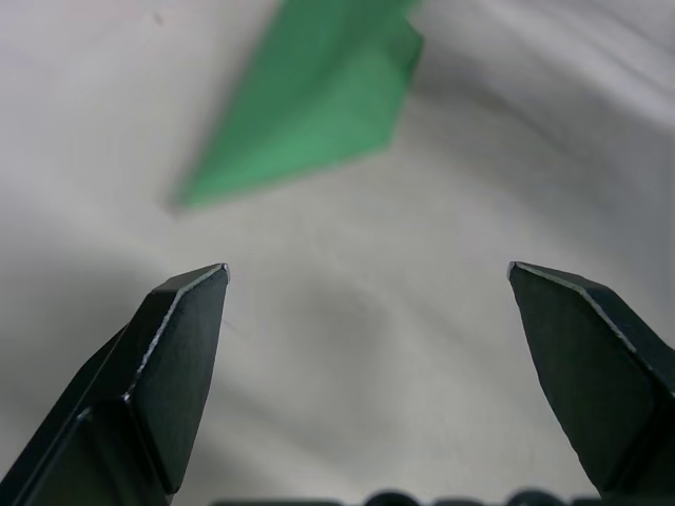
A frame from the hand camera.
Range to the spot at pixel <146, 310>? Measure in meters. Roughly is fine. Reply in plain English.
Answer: The camera is separated from the spot at pixel <146, 310> by 0.07 m.
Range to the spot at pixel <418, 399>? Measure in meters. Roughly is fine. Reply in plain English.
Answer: The camera is separated from the spot at pixel <418, 399> by 0.14 m.
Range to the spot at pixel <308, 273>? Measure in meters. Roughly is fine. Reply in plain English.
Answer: The camera is separated from the spot at pixel <308, 273> by 0.15 m.
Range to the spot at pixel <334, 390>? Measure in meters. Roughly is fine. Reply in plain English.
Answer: The camera is separated from the spot at pixel <334, 390> by 0.14 m.
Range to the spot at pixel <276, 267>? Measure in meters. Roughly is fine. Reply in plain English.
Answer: The camera is separated from the spot at pixel <276, 267> by 0.15 m.
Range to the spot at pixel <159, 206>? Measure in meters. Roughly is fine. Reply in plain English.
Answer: The camera is separated from the spot at pixel <159, 206> by 0.15 m.
